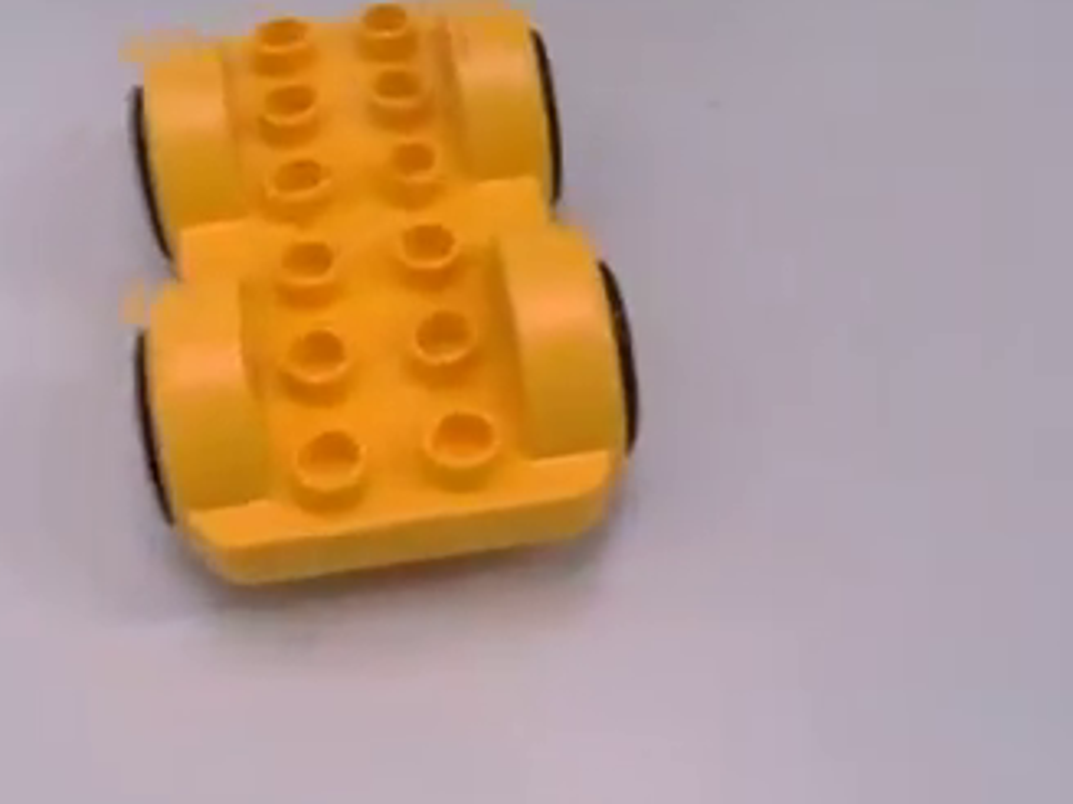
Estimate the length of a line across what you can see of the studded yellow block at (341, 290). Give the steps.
Physical size ≈ 5.5 cm
Edge pixels: (147, 319), (594, 254)
Size in the image = sqrt((594 - 147)^2 + (319 - 254)^2) = 452 px
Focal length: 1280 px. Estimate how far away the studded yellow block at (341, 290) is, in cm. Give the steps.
Depth = focal length * physical size / size in the image = 1280 * 5.5 / 452 = 15.6 cm
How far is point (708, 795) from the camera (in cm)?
15.2
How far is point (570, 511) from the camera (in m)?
0.156
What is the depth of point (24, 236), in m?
0.208
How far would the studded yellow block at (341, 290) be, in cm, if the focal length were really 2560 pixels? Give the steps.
Depth = focal length * physical size / size in the image = 2560 * 5.5 / 452 = 31.2 cm
